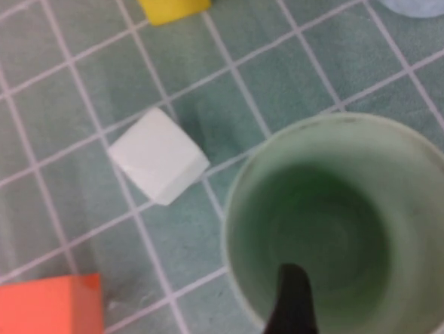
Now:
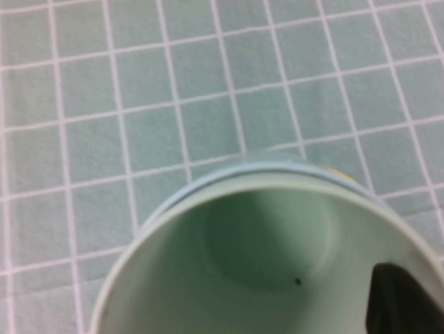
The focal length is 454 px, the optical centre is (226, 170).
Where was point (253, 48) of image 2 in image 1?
out of view
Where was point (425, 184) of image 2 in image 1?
out of view
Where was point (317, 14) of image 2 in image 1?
out of view
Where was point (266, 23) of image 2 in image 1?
out of view
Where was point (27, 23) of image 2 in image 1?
out of view
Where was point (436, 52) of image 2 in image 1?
out of view
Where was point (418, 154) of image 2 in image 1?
out of view
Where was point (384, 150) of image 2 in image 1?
out of view
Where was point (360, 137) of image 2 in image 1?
out of view
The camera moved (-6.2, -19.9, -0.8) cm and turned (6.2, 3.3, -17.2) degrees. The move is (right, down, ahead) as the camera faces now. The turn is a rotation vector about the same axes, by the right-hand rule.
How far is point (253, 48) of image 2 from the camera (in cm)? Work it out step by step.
Match in image 1: out of view, so can't triangulate
Depth by eye ≈ 34.7 cm
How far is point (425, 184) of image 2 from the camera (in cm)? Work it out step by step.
Match in image 1: out of view, so can't triangulate
Depth by eye ≈ 31.8 cm
